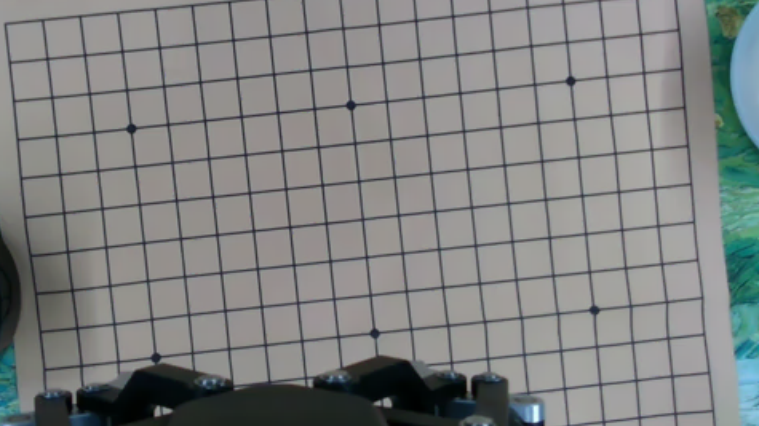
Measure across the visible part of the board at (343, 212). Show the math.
True span ≈ 44.0 cm
Edges: (7, 244), (716, 177)
Apparent span = √((716 - 7)² + (244 - 177)²) = 712 px
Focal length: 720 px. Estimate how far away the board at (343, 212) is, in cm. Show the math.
Depth = focal length · true span / apparent span = 720 · 44.0 / 712 = 44.5 cm
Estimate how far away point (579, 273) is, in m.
0.450
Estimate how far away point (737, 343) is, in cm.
45.2
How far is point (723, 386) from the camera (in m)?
0.453
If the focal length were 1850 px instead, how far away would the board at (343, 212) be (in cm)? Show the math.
Depth = focal length · true span / apparent span = 1850 · 44.0 / 712 = 114.3 cm
